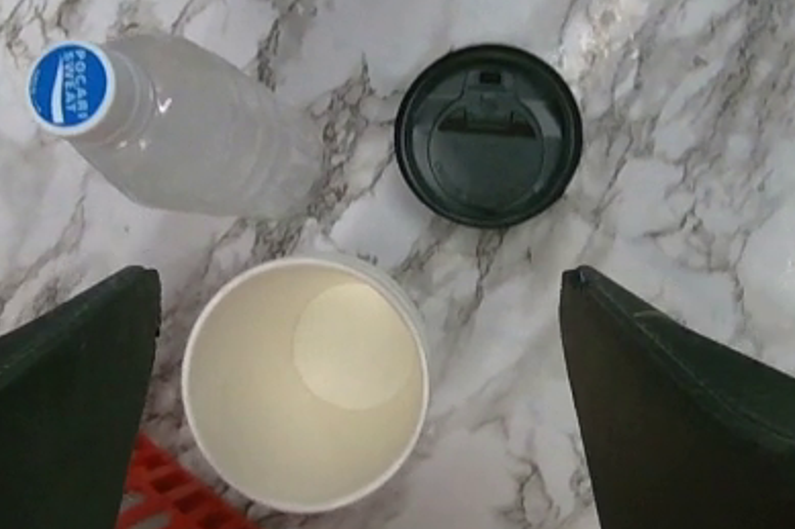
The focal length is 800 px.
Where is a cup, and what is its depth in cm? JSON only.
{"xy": [305, 356], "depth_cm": 42.3}
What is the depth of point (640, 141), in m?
0.412
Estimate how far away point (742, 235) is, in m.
0.401
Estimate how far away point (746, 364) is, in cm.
9.4
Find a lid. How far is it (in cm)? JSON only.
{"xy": [491, 129], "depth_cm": 41.0}
